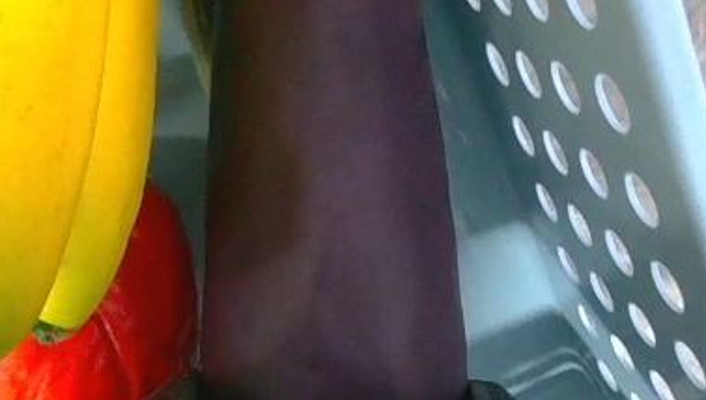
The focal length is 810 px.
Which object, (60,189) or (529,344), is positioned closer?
(60,189)

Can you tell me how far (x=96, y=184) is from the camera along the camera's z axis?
3.99 inches

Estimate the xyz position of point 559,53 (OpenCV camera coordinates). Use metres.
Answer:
(0.030, -0.021, 0.122)

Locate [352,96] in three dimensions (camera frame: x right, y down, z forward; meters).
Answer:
(0.000, -0.015, 0.125)

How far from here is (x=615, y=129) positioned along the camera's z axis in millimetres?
113

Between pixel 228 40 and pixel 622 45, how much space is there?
62mm

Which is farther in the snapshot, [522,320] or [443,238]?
[522,320]

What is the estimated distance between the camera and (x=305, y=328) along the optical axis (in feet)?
0.393

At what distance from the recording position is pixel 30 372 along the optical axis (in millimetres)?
135

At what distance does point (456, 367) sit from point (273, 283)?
33 millimetres

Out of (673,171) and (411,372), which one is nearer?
(673,171)

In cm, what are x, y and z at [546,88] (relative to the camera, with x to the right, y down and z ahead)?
(3.1, -1.8, 13.4)

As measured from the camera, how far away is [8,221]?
0.257ft

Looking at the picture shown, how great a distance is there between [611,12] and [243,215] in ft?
0.197

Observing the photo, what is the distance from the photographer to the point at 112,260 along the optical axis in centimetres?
10.9

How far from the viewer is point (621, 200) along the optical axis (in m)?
0.124

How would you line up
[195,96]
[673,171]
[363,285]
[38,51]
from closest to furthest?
[38,51] < [673,171] < [363,285] < [195,96]

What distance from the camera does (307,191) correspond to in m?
0.123

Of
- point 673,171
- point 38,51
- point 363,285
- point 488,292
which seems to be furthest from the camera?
point 488,292

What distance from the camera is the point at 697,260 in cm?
10.6

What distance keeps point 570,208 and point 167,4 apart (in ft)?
0.290
